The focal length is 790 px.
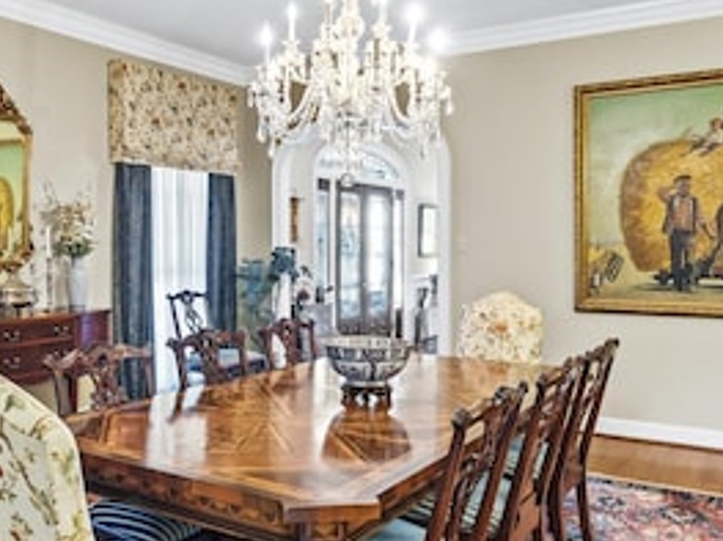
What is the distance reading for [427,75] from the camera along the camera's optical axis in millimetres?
3197

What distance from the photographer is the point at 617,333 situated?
219 inches

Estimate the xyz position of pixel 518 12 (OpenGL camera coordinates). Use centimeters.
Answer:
(102, 174, -542)

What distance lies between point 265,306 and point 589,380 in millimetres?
3929

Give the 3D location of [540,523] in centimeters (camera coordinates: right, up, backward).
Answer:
(60, -88, -285)

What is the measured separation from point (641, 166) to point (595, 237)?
555mm

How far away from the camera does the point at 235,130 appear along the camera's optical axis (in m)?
6.61

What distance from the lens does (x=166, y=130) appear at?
5.87m

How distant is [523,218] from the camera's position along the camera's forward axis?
5840 millimetres

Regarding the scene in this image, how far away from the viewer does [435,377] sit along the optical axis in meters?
3.48

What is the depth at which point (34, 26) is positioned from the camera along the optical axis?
16.0 ft

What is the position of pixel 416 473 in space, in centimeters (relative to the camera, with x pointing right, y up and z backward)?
(13, -53, -209)

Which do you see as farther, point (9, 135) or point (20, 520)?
point (9, 135)

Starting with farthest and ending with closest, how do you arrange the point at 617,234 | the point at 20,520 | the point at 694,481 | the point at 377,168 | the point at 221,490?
the point at 377,168
the point at 617,234
the point at 694,481
the point at 221,490
the point at 20,520

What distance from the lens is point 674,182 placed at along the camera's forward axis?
17.6 ft

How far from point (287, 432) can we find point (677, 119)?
3.96 metres

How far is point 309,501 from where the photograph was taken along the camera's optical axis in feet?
5.97

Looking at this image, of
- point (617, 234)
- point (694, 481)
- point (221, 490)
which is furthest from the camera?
point (617, 234)

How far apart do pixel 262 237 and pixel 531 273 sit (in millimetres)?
2418

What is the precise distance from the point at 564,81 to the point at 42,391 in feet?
13.6

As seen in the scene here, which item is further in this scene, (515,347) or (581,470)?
(515,347)

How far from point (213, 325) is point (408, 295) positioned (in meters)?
4.40

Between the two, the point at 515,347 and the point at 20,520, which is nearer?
the point at 20,520
